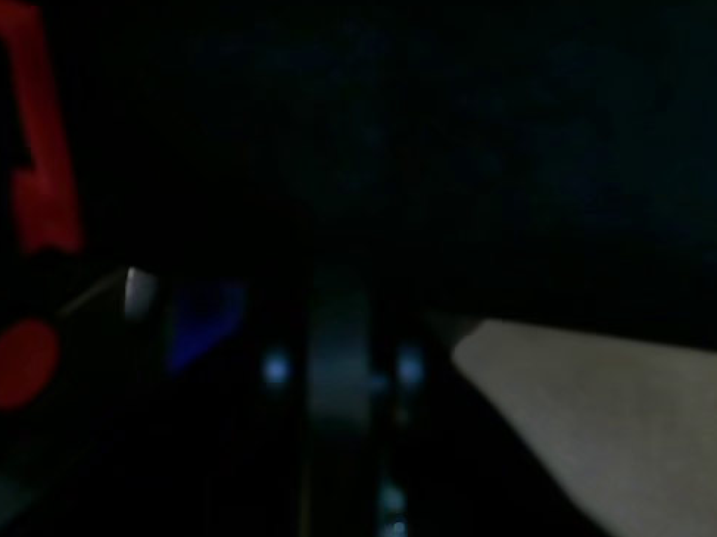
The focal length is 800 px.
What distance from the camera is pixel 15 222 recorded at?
145 mm

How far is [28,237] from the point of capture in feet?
0.482

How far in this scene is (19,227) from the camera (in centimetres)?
14.6

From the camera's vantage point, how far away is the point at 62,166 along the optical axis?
5.61 inches
